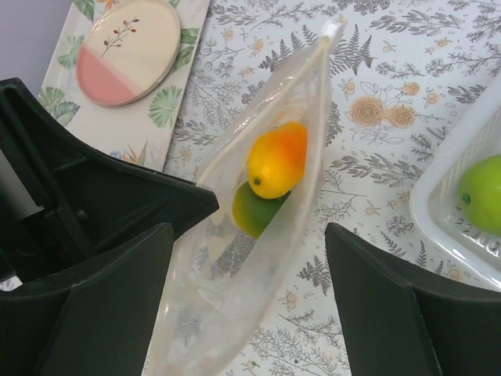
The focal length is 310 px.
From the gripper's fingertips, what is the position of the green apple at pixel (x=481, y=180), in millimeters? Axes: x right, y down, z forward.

(211, -29, 128)

